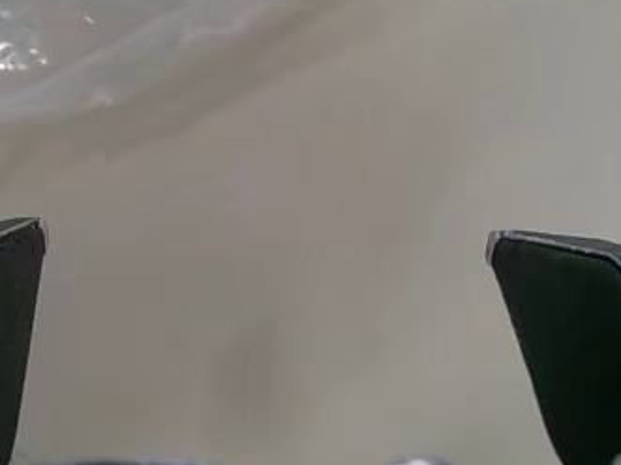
Next: the point at <556, 315> or the point at <259, 100>, which is closer to the camera?
Answer:
the point at <556, 315>
From where this photo was taken, how far away is the point at <578, 330>?
Answer:
0.086 m
What distance is there between the point at <578, 330> and the point at <109, 152>?
Answer:
0.108 m
What distance separates the point at <121, 154> from the camera?
Answer:
0.160 m
farther from camera: the point at <66, 145> or the point at <571, 317>?
Answer:
the point at <66, 145>
In the actual world, the point at <556, 315> is how far from the point at <571, 317>?
Answer:
0.004 m
how far away is the point at <121, 154> from the point at <259, 100>
Answer:
0.037 m
